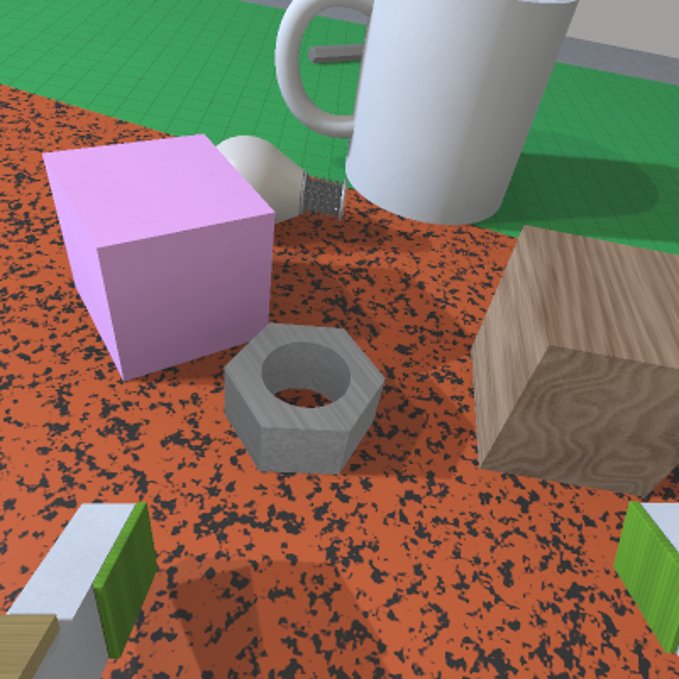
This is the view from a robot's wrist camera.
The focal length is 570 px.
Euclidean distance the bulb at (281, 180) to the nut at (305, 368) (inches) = 3.2
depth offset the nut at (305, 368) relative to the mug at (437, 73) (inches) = -1.9
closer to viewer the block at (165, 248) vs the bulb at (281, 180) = block
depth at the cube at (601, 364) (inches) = 5.2
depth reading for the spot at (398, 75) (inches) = 9.0
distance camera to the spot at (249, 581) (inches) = 5.2
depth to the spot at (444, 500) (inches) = 6.2
